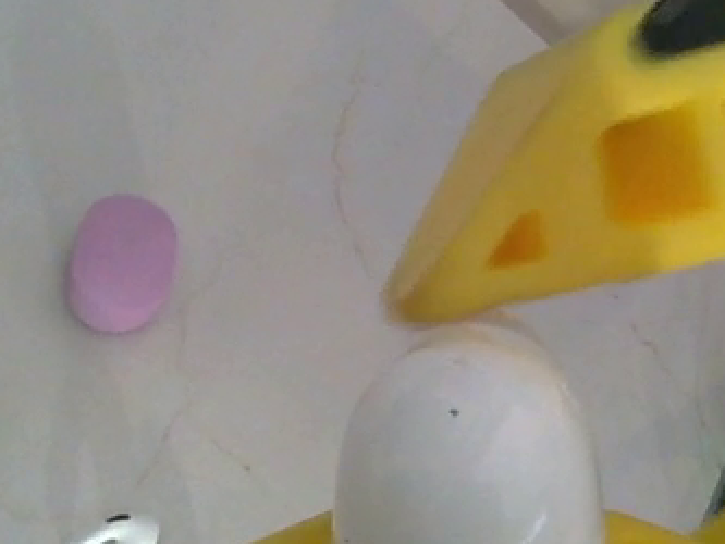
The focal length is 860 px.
Operator: From the camera, how far is the glossy white pebble-shaped case at (467, 529)? I need it in m. Tell me briefly.
Robot: Roughly 0.059m.
Operator: the depth at the loose case at (118, 264)? I need it in m. Tell me briefly.
Robot: 0.360m.
Operator: Camera-to-earbud at (116, 540) range? I need it in m. Tell me briefly.
Robot: Roughly 0.317m.
Operator: Is the spot at pixel (373, 325) farther from the camera than the spot at pixel (512, 88), or is it the other way around? Answer in a sentence.
Robot: The more distant is the spot at pixel (373, 325).
Operator: The spot at pixel (103, 264) closer than 0.2m to the lens?
Robot: no
